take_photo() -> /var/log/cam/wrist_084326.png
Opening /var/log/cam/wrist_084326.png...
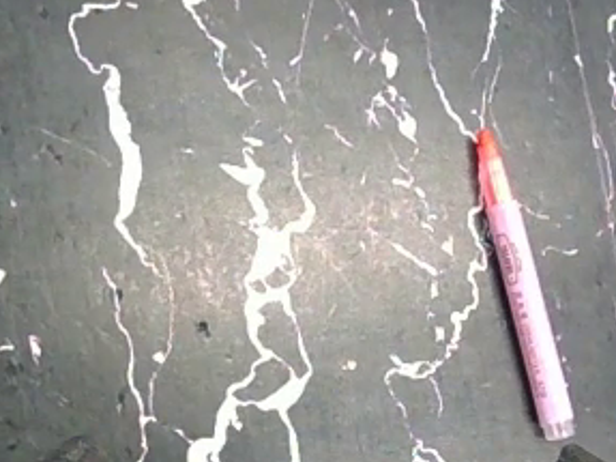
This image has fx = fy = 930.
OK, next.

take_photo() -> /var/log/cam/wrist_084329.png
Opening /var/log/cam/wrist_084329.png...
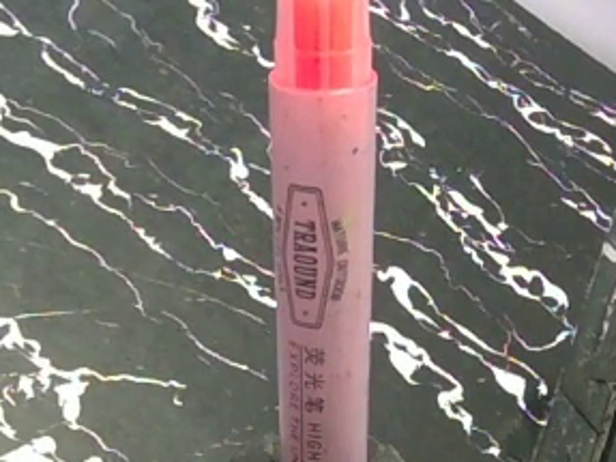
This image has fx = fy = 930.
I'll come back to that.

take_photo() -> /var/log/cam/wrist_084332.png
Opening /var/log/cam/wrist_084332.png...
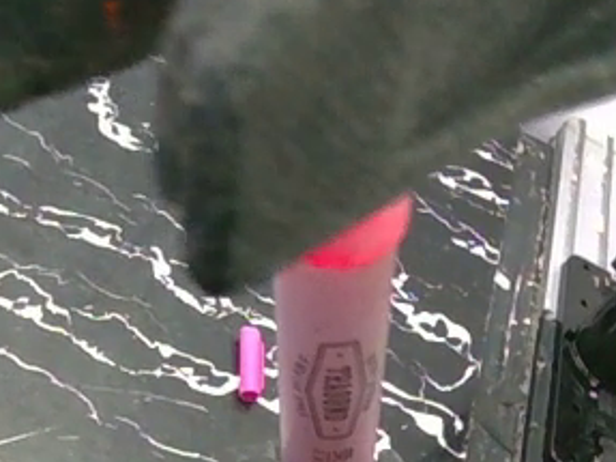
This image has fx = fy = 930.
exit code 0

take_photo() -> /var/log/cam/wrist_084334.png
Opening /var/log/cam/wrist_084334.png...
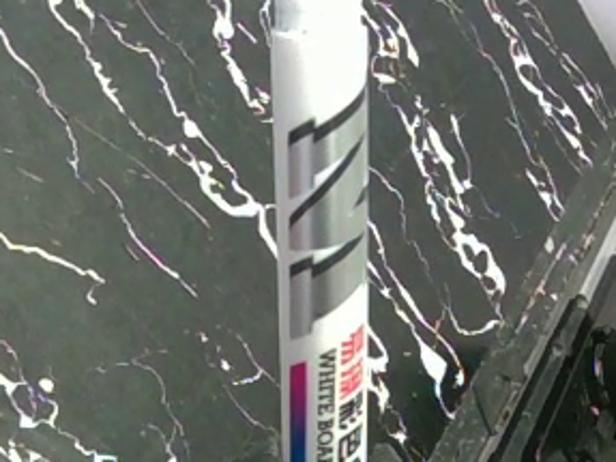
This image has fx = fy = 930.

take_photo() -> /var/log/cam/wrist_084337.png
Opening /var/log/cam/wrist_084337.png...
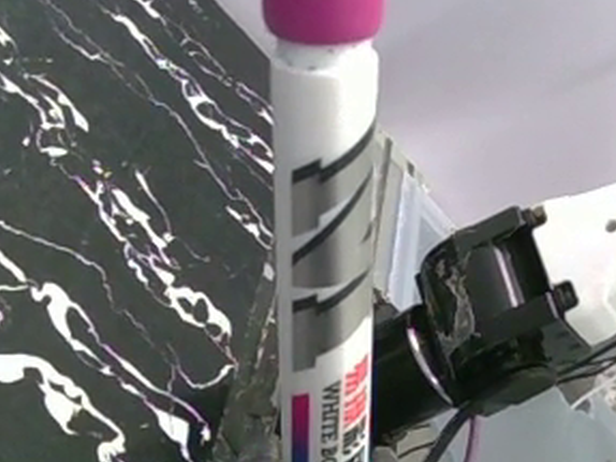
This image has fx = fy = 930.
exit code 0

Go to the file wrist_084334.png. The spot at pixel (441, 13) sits 0.532m from the camera.
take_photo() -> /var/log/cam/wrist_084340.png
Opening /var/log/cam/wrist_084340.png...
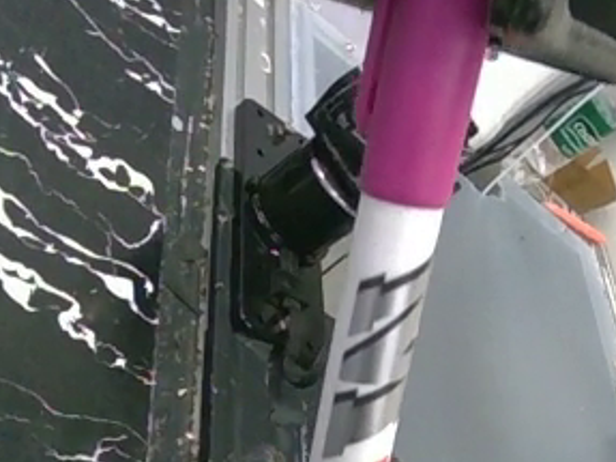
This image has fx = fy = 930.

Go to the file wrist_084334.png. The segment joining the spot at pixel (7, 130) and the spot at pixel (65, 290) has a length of 0.056m.
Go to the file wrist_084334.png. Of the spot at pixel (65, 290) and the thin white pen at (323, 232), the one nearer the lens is the thin white pen at (323, 232).
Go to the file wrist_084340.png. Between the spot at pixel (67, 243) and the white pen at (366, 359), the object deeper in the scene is the spot at pixel (67, 243).
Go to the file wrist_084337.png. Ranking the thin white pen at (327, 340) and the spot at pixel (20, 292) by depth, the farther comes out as the spot at pixel (20, 292).
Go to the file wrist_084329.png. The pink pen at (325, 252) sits 0.100m from the camera.
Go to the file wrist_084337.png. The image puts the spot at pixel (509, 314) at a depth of 0.450m.
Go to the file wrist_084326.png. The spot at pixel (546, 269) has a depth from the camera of 0.318m.
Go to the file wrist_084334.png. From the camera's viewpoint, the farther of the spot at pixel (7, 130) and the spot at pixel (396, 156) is the spot at pixel (396, 156).
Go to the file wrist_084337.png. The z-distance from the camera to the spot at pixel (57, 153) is 0.456m.
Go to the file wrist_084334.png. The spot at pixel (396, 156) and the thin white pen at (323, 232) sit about 0.368m from each other.
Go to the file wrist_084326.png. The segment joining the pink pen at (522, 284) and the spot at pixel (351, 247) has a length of 0.058m.
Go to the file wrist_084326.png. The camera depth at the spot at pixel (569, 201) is 0.324m.
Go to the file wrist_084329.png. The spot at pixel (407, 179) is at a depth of 0.532m.
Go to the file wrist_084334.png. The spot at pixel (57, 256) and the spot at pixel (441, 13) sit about 0.301m from each other.
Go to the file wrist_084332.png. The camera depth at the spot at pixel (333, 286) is 0.097m.
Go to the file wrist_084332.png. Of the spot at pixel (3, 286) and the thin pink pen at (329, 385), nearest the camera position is the thin pink pen at (329, 385).
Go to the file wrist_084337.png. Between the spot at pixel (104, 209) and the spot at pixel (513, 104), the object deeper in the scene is the spot at pixel (513, 104).
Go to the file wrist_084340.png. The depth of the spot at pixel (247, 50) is 0.714m.
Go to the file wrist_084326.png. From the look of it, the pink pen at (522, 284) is 0.305m from the camera.
